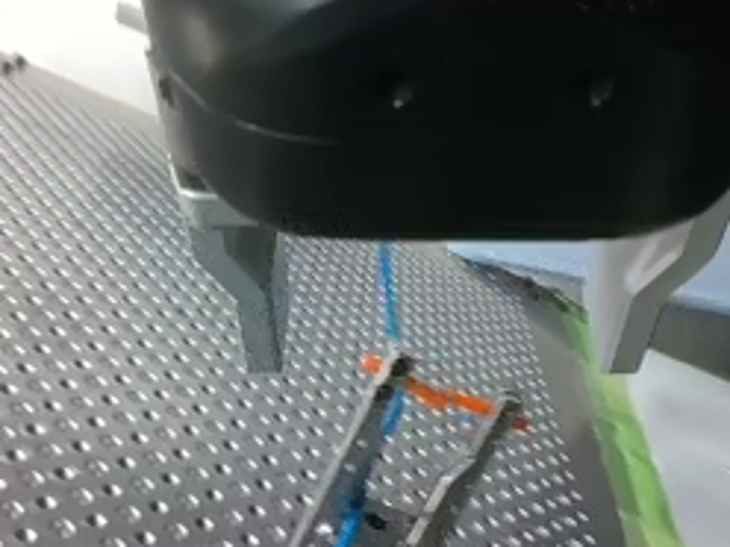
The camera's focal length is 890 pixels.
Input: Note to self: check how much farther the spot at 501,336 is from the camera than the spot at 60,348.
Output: Close to 261 mm.
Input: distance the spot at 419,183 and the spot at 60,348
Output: Looks like 390 mm.
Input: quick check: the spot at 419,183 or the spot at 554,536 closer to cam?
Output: The spot at 419,183 is nearer the lens.
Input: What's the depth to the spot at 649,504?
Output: 550 mm, roughly.
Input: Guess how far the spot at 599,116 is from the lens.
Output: 81 mm, roughly.
